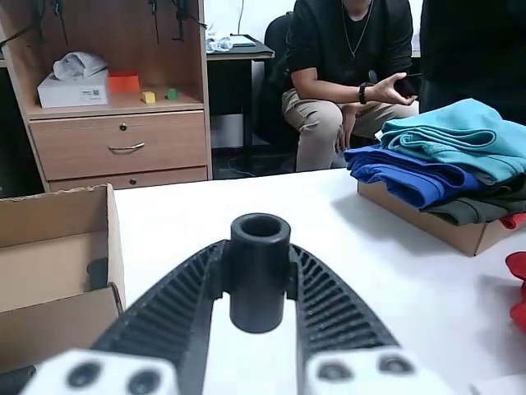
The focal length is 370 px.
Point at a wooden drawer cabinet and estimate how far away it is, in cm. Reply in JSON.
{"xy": [123, 141], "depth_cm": 104.0}
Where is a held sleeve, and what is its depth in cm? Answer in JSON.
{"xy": [260, 279], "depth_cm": 12.1}
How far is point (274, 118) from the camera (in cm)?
162.9
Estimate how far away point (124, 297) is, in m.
0.281
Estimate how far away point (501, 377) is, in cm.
23.7
